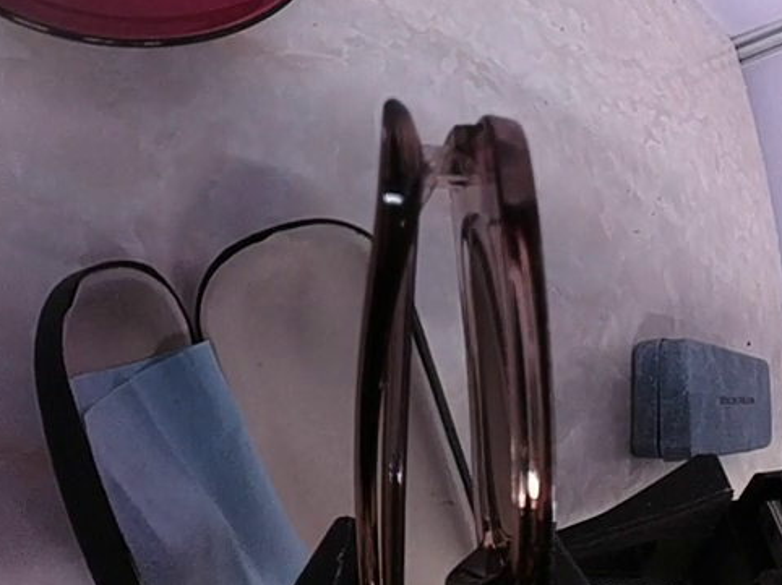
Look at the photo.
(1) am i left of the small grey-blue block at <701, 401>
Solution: yes
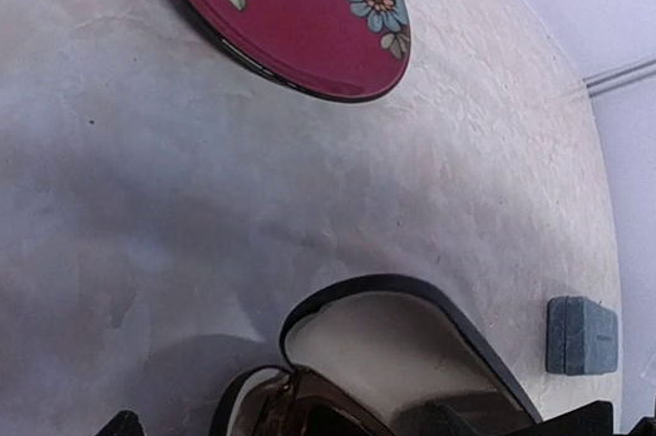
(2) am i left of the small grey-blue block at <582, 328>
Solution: yes
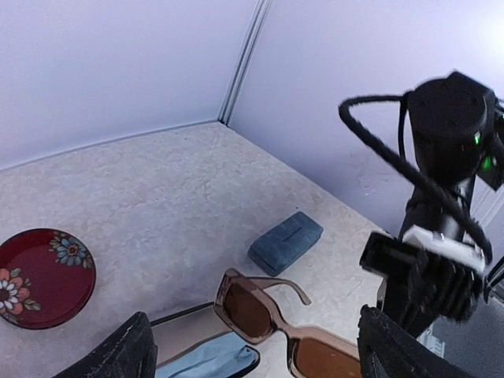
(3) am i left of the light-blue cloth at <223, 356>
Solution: no
